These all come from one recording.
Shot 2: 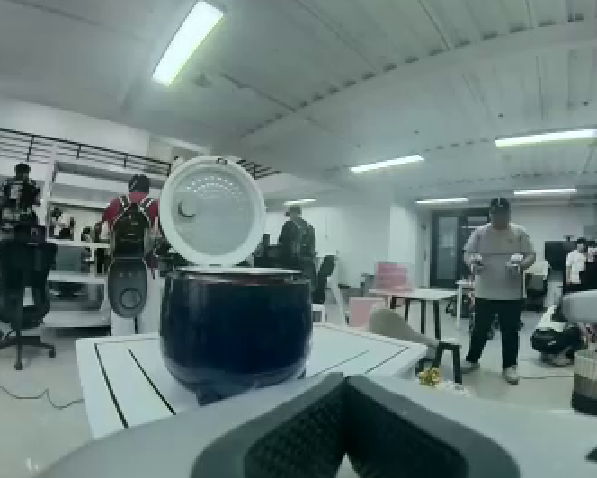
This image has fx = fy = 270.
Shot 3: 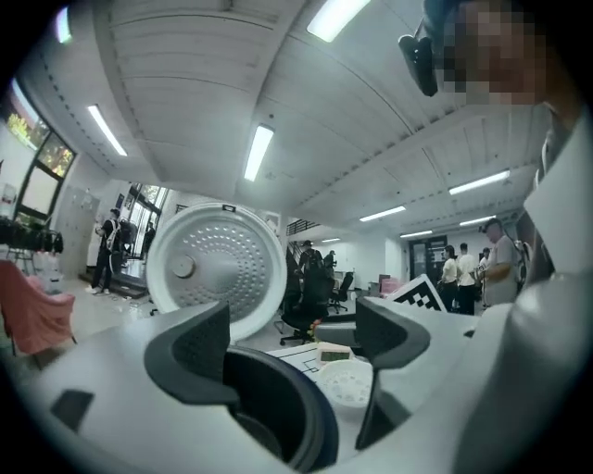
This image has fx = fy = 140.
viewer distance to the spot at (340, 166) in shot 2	5.1 m.
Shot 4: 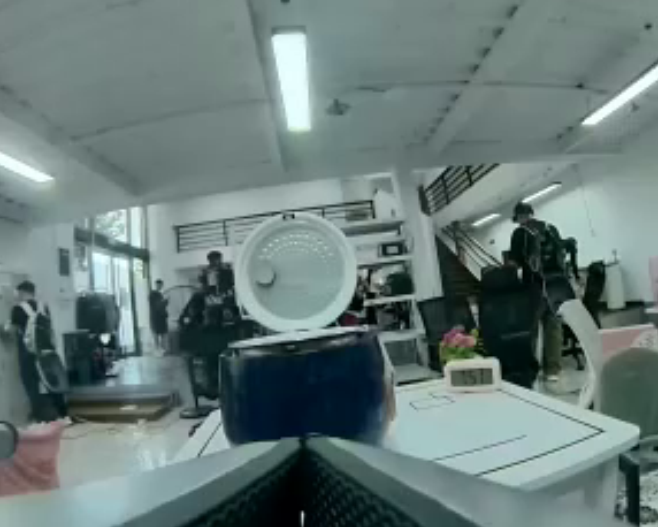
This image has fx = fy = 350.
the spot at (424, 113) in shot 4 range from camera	3.4 m.
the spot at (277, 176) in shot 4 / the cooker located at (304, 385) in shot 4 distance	3.9 m.
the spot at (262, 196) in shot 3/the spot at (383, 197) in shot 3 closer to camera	The spot at (383, 197) in shot 3.
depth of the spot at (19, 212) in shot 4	3.6 m.
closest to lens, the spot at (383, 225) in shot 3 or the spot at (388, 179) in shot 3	The spot at (388, 179) in shot 3.
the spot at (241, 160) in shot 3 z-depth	2.1 m.
